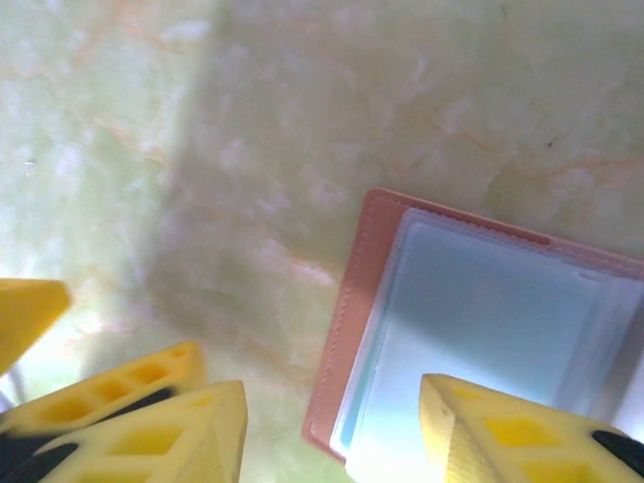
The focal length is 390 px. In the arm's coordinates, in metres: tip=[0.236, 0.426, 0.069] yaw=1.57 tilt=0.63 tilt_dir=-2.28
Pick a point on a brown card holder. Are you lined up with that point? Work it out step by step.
Brown card holder: at (483, 322)
Going straight down, the gripper lands at: (397, 342)
Offset right in the picture ~ 0.028 m
Offset up in the picture ~ 0.010 m
Picture right, in the arm's axes = (cos(yaw), sin(yaw)) = (cos(1.57), sin(1.57)) = (0.001, 1.000)
Picture up, in the arm's axes = (-sin(yaw), cos(yaw)) = (-1.000, 0.001)
Move = offset right * picture right + offset up * picture up = 0.028 * (0.001, 1.000) + 0.010 * (-1.000, 0.001) = (-0.010, 0.028) m
Goal = tip + move = (0.236, 0.426) + (-0.010, 0.028) = (0.226, 0.454) m
Length of the move = sqrt((-0.010)**2 + 0.028**2) = 0.030 m
Lined up (within 0.02 m)? 0.030 >= 0.02, so no
